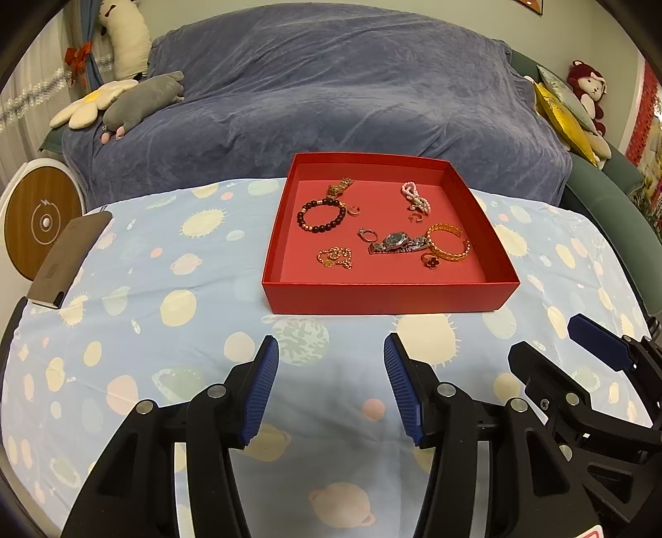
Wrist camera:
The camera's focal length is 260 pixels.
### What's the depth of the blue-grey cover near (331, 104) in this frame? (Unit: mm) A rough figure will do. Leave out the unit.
674

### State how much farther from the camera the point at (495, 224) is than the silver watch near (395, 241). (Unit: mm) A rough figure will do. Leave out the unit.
56

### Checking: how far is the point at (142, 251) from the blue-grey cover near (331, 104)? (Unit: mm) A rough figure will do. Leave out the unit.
693

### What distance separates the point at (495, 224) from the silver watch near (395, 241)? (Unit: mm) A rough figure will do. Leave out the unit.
197

